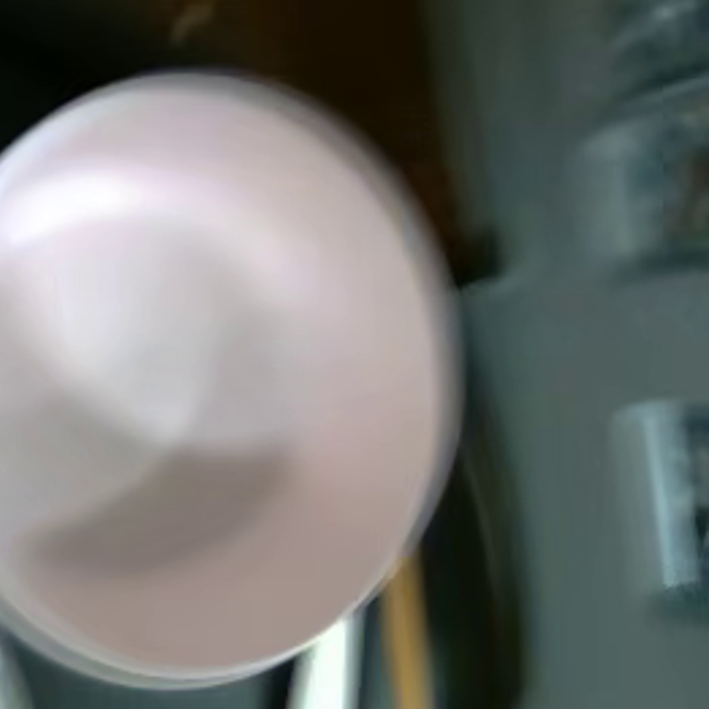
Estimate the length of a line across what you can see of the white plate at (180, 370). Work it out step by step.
True span ≈ 11.8 cm
Opposite edges: (3, 152), (355, 608)
Span in the image = √((355 - 3)² + (608 - 152)²) = 576 px
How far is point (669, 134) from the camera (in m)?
0.213
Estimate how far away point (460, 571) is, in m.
0.279
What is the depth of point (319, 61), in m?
0.245
